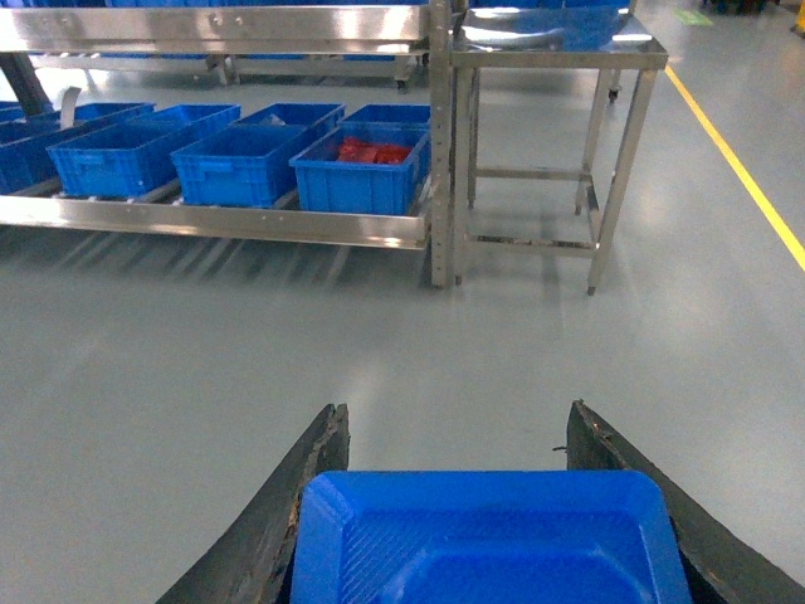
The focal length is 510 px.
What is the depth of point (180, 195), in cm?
173.0
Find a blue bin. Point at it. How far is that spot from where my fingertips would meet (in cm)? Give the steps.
Where the fingertips would meet: pixel (458, 427), depth ≈ 10.0 cm
Blue bin: pixel (400, 537), depth ≈ 6.2 cm
Ahead = object depth - fingertip depth = 6.2 - 10.0 = -3.8 cm
Right of the fingertips ≈ -1.0 cm
Down from the fingertips ≈ 0.5 cm
Straight-line distance = √(ahead² + right² + down²) = √((-3.8)² + (-1.0)² + 0.5²) = 4.0 cm
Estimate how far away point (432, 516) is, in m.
0.063
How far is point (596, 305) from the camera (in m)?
1.747
